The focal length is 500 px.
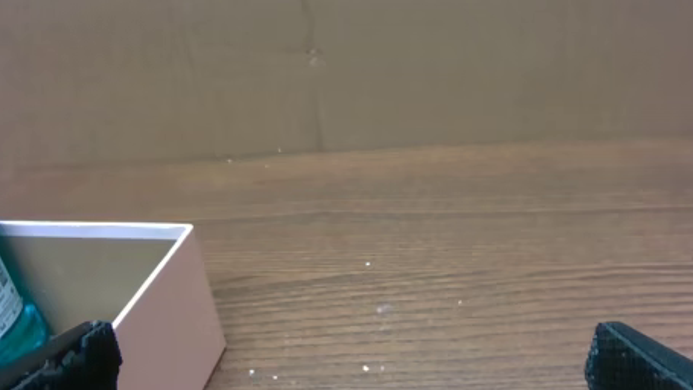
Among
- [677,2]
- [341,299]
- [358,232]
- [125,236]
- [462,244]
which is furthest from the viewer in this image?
[677,2]

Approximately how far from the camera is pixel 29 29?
1.940ft

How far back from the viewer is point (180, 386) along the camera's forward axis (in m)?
0.294

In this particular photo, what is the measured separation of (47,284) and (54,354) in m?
0.330

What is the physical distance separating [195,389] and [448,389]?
0.514ft

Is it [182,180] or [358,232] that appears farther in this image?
[182,180]

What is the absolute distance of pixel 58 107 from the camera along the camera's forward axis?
641mm

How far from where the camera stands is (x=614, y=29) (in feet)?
1.751

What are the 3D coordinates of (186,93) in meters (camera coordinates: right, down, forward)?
(-0.201, -0.128, 0.616)

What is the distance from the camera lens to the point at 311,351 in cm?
34.7

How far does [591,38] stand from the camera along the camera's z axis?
54.1cm

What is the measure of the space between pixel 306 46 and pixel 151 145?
0.831ft

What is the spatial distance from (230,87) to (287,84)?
0.235ft

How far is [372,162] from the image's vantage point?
601 mm

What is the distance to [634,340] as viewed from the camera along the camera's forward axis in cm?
8.2

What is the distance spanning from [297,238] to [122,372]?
0.799ft

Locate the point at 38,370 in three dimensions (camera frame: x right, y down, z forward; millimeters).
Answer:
(-46, 26, 75)

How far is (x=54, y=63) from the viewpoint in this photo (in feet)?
2.001

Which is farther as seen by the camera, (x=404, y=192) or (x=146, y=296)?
(x=404, y=192)

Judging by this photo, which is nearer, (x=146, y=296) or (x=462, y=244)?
(x=146, y=296)

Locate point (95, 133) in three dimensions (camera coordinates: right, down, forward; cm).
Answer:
(-33.6, -8.3, 65.4)

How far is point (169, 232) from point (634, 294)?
328mm

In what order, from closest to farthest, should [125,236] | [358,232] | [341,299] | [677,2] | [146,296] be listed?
[146,296]
[125,236]
[341,299]
[358,232]
[677,2]
